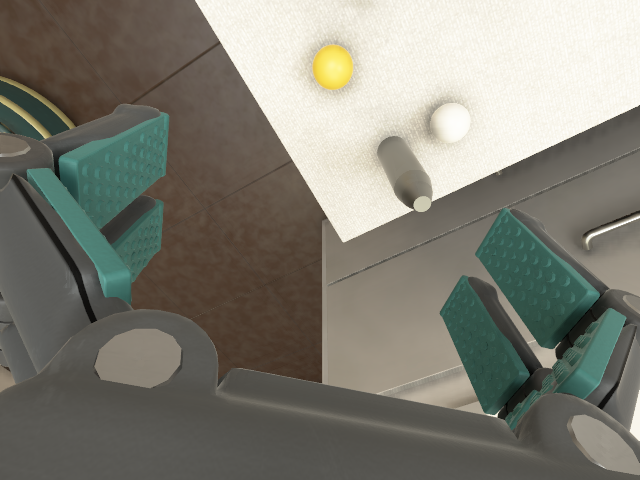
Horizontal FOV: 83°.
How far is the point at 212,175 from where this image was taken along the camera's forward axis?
4.091ft

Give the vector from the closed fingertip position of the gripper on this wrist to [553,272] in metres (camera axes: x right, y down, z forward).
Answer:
(0.061, 0.013, -0.032)

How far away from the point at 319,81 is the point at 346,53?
30mm

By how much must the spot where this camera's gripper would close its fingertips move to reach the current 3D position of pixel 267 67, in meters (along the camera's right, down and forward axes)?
(-0.047, -0.145, 0.183)

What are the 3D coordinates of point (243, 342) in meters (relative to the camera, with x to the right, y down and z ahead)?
(-0.354, 0.474, 1.662)

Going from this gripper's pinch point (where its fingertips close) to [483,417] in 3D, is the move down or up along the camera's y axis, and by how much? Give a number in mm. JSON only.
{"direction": "down", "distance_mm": 28}

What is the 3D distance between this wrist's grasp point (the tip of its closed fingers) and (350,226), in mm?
265

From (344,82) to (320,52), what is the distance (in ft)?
0.096

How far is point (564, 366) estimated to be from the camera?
0.071m

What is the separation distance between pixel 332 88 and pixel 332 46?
0.031 m

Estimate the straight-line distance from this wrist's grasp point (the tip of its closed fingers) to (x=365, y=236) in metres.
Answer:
0.947

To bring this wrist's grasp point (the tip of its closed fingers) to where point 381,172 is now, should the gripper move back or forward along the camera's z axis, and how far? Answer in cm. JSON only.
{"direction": "forward", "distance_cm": 23.1}

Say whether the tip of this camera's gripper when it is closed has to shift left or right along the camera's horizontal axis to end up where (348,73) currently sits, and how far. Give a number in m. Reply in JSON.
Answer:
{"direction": "right", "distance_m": 0.021}

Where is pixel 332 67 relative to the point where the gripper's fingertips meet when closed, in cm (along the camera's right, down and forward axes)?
(0.8, -13.1, 15.3)

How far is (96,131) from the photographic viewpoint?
0.268 ft

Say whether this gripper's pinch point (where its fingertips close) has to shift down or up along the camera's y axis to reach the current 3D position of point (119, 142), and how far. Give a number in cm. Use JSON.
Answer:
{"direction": "up", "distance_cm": 1.8}

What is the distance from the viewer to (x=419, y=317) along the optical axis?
0.719 meters

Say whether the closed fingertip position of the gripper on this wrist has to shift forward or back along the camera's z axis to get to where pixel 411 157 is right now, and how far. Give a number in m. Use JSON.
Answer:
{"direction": "forward", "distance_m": 0.160}

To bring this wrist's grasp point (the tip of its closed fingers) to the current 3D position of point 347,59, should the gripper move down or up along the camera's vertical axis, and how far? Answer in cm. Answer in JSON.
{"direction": "up", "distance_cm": 13.8}

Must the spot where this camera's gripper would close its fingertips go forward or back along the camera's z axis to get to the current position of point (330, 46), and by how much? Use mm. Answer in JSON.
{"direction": "forward", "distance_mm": 155}
